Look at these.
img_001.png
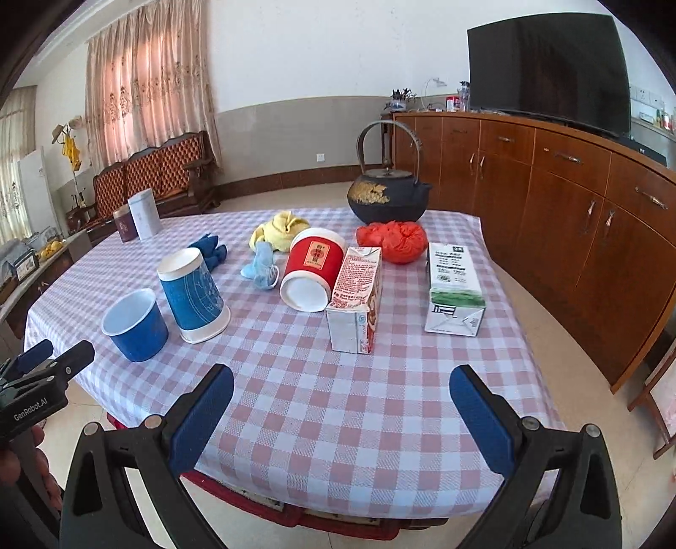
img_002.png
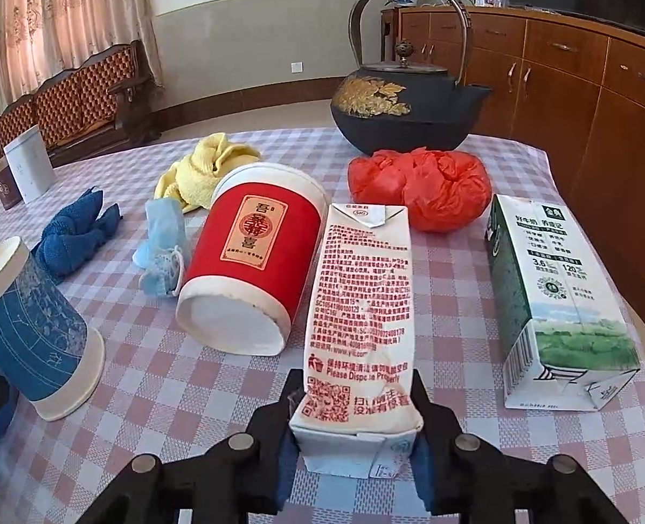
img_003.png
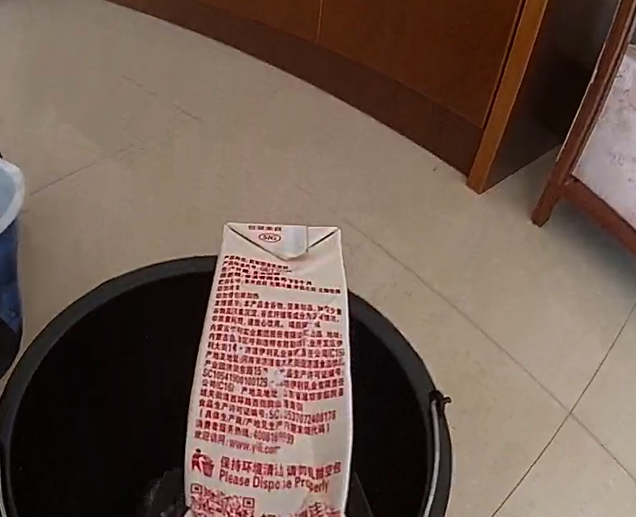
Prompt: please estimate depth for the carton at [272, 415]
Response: I'd say 9.6 centimetres.

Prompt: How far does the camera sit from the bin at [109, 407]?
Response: The camera is 31.5 centimetres from the bin at [109, 407].

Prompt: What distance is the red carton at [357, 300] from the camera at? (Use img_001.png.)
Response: Depth: 21.0 centimetres.

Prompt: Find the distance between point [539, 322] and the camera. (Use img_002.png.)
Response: 10.5 centimetres or so.

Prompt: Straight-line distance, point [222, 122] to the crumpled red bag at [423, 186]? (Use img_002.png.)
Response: Roughly 240.0 centimetres.

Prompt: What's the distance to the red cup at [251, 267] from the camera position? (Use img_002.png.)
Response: Around 12.9 centimetres.

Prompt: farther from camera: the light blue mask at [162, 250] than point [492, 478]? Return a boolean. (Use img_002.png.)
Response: True

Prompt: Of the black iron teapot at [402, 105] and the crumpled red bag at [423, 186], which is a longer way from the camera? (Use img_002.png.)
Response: That would be the black iron teapot.

